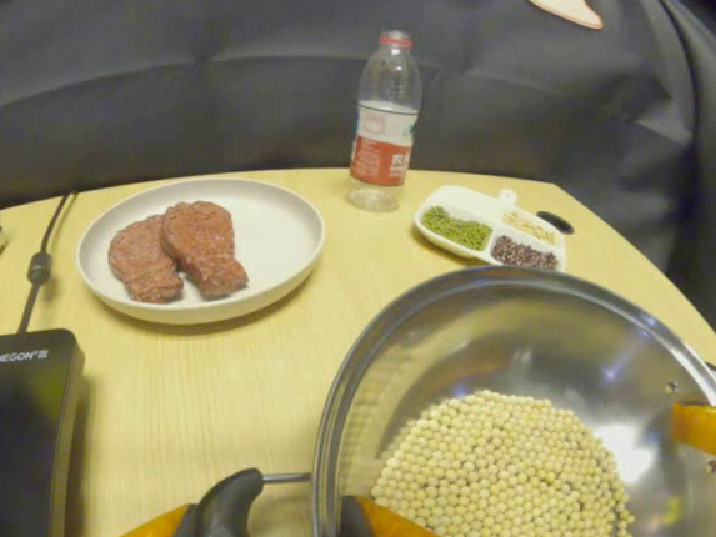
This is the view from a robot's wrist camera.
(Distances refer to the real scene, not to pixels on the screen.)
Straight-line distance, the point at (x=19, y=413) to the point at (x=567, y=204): 725 millimetres.
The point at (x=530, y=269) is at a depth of 234 millimetres.
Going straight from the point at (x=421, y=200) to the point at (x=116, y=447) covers 439 millimetres.
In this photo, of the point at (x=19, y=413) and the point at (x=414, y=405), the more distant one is the point at (x=414, y=405).
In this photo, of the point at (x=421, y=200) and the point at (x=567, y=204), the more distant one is the point at (x=567, y=204).
